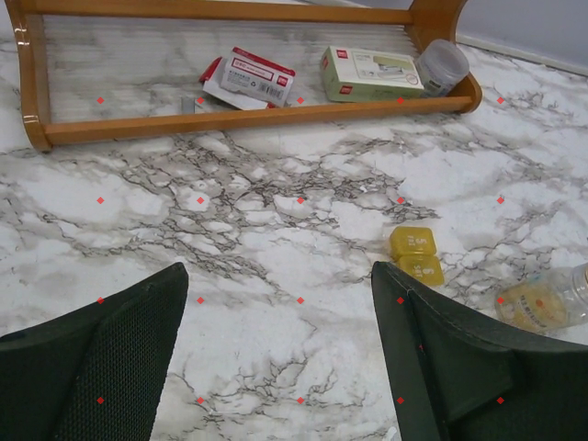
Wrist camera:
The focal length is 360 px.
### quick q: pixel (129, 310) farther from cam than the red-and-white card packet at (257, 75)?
No

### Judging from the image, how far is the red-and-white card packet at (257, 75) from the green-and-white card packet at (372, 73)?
14 cm

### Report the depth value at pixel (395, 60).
43 cm

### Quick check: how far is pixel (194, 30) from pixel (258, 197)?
23 cm

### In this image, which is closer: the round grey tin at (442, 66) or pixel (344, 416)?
Pixel (344, 416)

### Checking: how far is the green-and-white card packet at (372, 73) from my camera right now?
41 cm

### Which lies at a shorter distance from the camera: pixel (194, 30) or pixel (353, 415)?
Pixel (353, 415)

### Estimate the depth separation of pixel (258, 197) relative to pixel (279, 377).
7 cm

